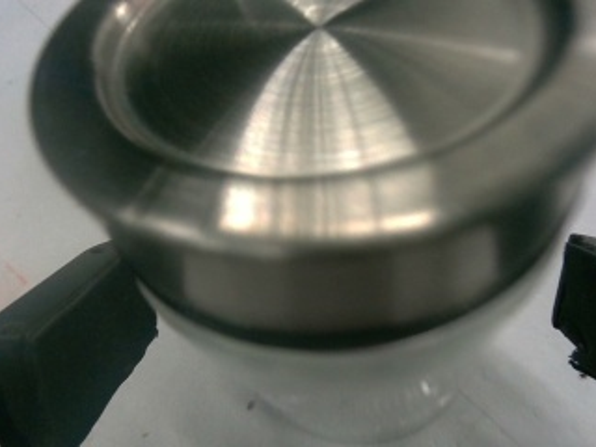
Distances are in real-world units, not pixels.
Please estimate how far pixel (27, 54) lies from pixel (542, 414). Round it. 34 cm.
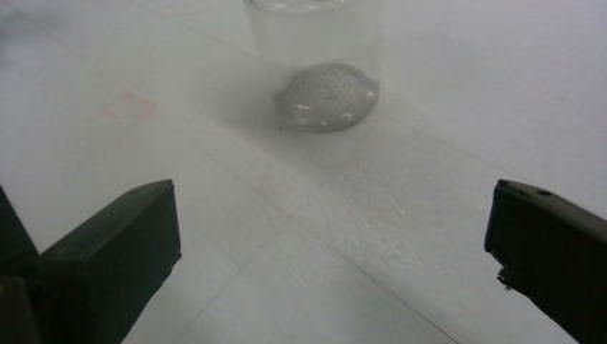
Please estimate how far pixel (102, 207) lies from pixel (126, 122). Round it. 8 cm.
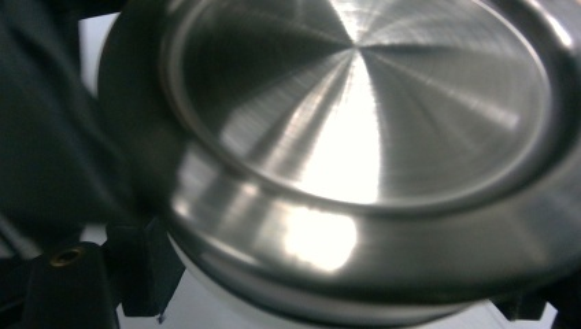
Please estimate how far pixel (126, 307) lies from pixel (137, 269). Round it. 1 cm.
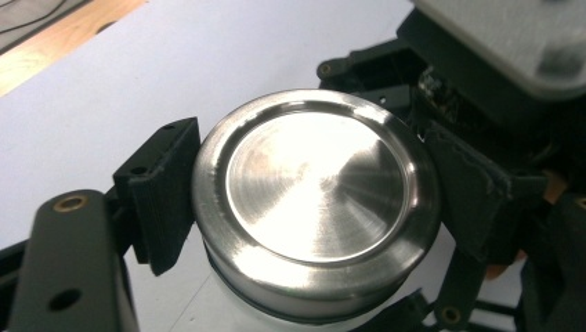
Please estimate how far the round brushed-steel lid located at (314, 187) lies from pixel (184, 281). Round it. 17 cm.
